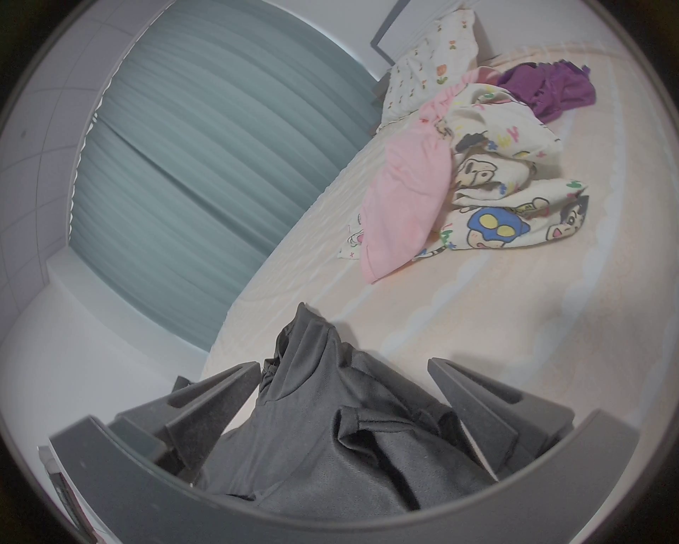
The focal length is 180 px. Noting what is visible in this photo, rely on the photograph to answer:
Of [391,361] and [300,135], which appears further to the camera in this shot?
[300,135]

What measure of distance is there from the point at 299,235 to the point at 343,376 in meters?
0.68

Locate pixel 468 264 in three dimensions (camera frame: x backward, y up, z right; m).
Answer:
(-0.130, 0.006, 0.105)

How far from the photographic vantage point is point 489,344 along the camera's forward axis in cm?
8.9

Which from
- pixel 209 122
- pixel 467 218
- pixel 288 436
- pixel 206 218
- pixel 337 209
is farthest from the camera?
pixel 206 218

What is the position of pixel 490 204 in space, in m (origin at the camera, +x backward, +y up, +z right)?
(-0.110, 0.052, 0.115)

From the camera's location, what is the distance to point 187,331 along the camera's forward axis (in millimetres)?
1759

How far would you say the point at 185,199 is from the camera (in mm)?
1149

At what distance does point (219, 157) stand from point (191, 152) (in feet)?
0.84

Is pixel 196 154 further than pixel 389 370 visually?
Yes

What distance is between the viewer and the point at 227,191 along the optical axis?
1204 millimetres

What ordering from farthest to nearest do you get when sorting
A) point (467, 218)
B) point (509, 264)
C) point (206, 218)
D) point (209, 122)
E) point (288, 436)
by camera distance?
point (206, 218) > point (209, 122) > point (288, 436) > point (467, 218) > point (509, 264)

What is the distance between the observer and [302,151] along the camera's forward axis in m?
1.17

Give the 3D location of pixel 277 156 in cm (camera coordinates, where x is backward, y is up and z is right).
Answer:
(-115.6, 84.3, -45.0)

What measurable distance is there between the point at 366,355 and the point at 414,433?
0.07 metres

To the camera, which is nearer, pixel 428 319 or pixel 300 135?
pixel 428 319

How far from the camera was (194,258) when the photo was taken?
140.0 centimetres

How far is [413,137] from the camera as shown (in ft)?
0.51

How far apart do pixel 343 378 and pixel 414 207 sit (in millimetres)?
161

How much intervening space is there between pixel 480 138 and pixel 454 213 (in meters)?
0.07

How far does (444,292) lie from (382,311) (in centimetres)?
6.2

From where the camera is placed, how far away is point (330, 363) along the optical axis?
167 mm

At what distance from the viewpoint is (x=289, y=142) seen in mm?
1125
